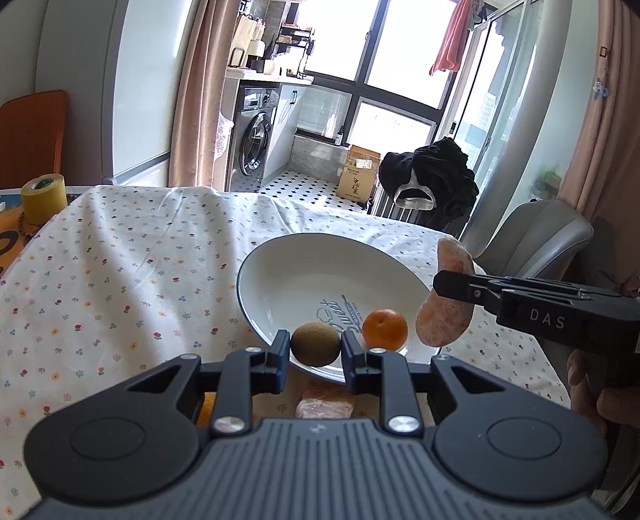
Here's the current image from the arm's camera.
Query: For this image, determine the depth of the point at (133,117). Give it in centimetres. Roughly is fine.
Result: 73cm
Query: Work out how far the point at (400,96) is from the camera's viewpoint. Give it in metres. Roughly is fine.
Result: 2.30m
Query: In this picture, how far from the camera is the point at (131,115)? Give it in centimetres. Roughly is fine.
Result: 72cm
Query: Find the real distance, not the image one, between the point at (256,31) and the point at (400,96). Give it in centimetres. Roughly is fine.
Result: 139cm
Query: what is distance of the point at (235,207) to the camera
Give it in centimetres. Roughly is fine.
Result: 42cm
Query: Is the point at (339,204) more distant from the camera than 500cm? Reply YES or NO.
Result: NO
